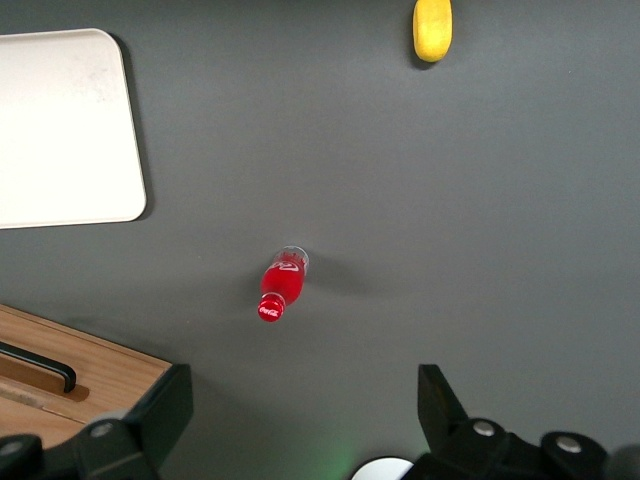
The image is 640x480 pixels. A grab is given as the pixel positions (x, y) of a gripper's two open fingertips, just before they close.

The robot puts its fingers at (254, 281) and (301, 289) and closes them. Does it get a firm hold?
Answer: No

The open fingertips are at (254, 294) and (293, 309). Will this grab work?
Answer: Yes

